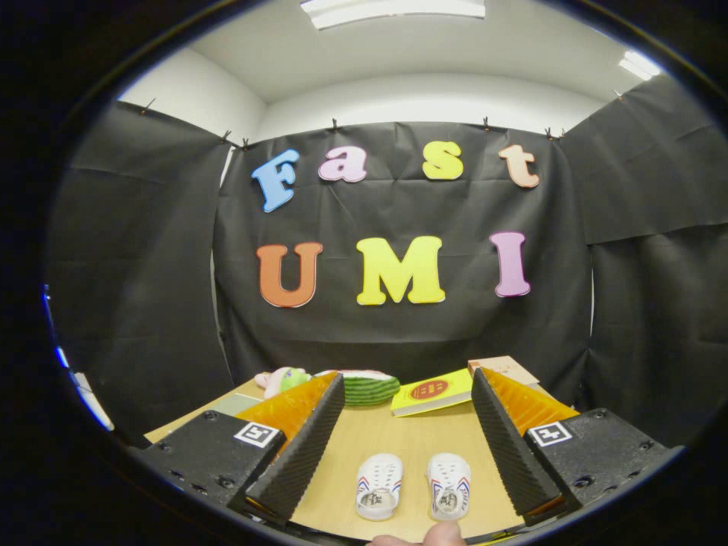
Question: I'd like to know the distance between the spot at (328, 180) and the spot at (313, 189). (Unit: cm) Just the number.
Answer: 8.4

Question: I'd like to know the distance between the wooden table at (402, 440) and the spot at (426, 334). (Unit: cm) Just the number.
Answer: 50.2

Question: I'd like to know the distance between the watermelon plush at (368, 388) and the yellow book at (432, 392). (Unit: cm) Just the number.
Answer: 20.1

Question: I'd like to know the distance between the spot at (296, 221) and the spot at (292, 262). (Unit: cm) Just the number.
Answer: 20.5

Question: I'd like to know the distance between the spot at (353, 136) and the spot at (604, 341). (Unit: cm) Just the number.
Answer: 163.7

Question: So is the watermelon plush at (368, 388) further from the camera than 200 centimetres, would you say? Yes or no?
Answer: No

